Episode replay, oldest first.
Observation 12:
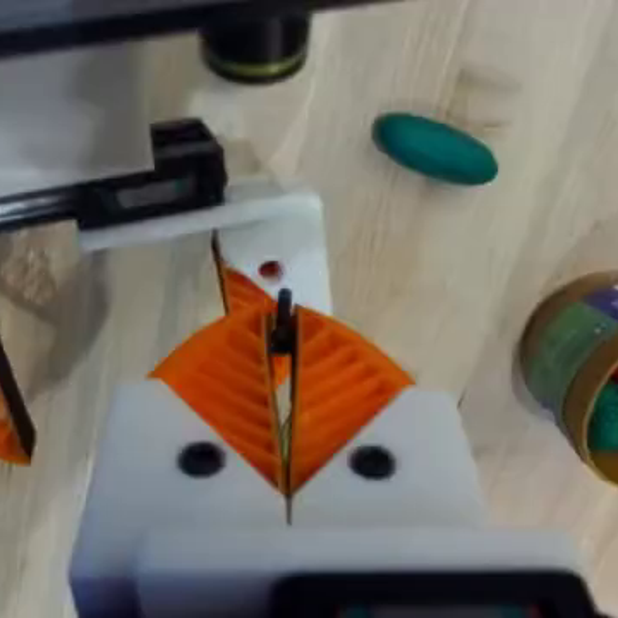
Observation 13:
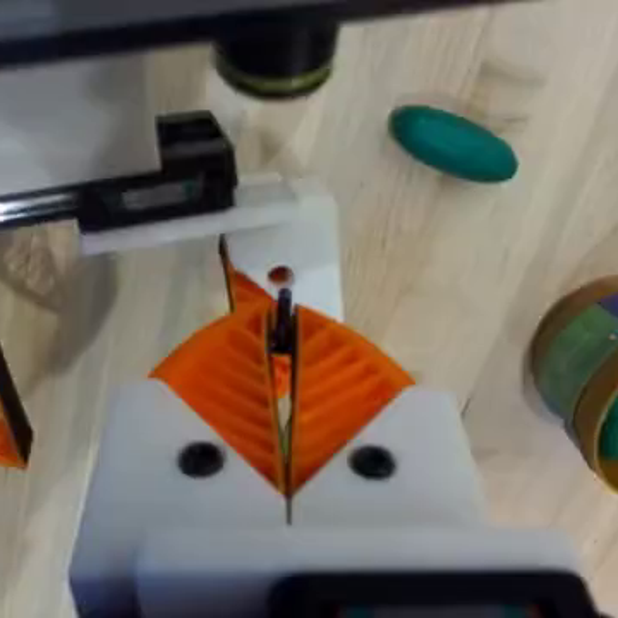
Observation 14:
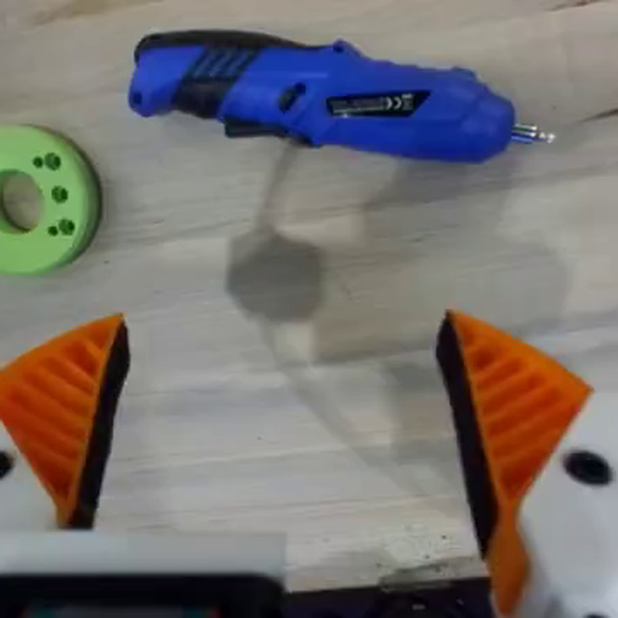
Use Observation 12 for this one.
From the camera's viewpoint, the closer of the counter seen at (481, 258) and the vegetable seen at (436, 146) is the vegetable.
